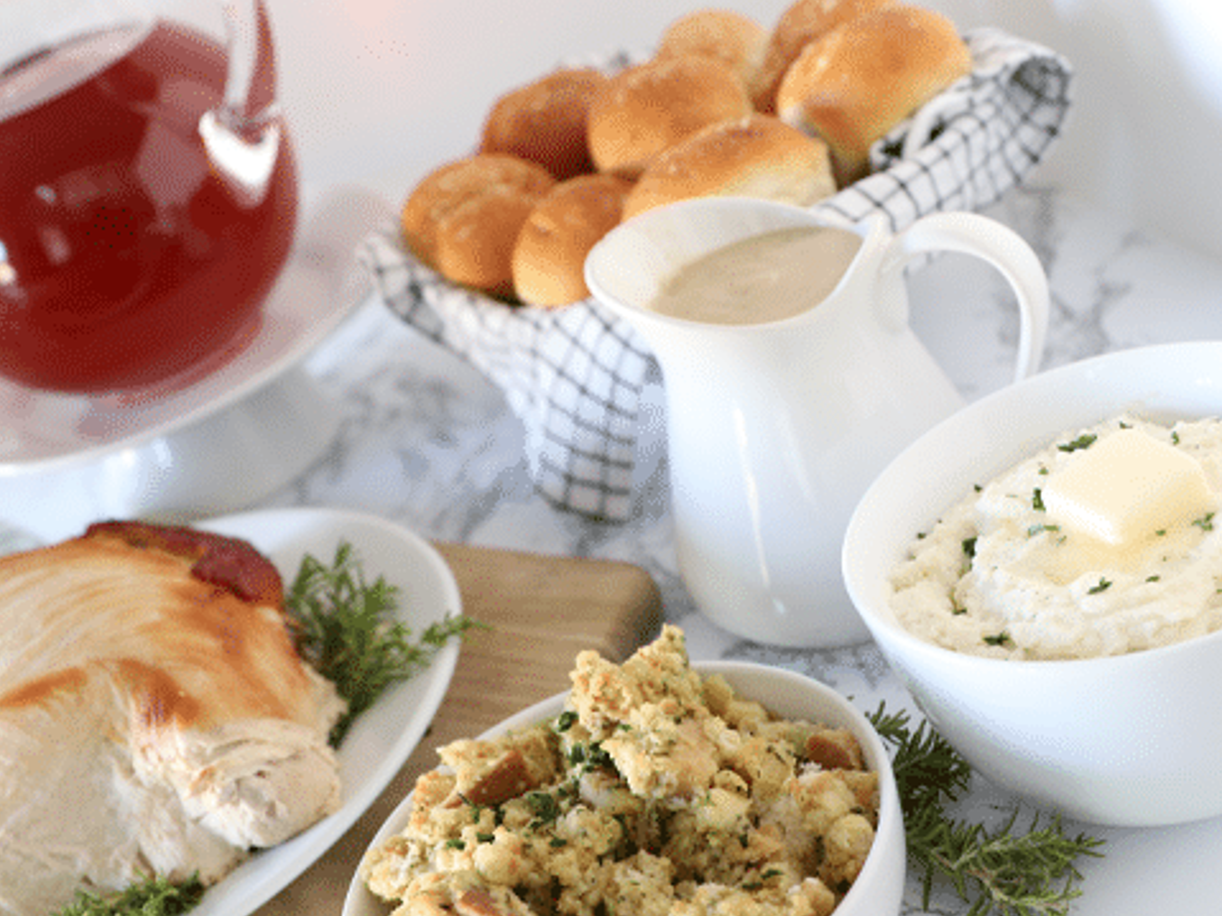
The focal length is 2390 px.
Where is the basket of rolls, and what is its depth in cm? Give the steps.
Location: (690, 139)
Edges: (414, 327), (1001, 31)
Size in pixels = √((1001 - 414)² + (327 - 31)²) = 657 px
True size ≈ 29.1 cm
Distance = focal length · true size / size in pixels = 2390 · 29.1 / 657 = 105.9 cm
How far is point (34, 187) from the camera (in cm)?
105.1
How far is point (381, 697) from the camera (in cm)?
97.9
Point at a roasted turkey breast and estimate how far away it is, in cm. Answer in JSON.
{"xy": [54, 743], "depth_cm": 89.8}
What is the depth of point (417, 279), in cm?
112.8
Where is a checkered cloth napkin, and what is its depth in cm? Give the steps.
Location: (600, 350)
Edges: (503, 391), (1070, 80)
Size in pixels = √((1070 - 503)² + (391 - 80)²) = 647 px
True size ≈ 28.2 cm
Distance = focal length · true size / size in pixels = 2390 · 28.2 / 647 = 104.2 cm
